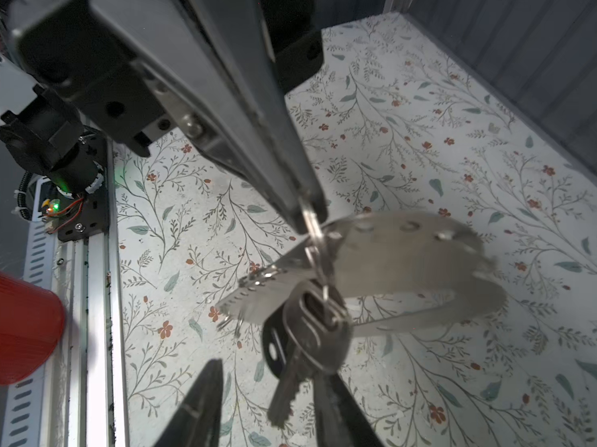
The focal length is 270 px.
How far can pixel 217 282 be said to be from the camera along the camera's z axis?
0.35 m

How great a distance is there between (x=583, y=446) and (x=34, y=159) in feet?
2.21

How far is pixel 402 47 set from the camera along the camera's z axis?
2.051 feet

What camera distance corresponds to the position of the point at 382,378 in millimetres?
316

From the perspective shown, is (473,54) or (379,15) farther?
(379,15)

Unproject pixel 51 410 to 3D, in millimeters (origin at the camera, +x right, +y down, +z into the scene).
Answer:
(-274, 195, 273)

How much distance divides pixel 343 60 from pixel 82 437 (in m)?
0.72

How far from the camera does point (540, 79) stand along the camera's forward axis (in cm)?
52.3

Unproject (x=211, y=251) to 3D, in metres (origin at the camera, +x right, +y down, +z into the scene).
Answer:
(-0.125, 0.037, 0.374)

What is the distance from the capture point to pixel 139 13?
0.215 ft

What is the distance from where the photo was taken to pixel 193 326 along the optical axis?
32.6cm

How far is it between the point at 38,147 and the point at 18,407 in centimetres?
28.2

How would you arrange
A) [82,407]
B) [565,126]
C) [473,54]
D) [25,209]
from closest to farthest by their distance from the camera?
[82,407]
[25,209]
[565,126]
[473,54]

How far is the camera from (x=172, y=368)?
0.30m

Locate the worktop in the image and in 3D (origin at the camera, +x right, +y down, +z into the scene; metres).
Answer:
[441,131], at (0.248, -0.153, 0.505)

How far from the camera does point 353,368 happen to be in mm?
318

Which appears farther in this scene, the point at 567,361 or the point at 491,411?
the point at 567,361

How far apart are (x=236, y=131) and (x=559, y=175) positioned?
582 mm
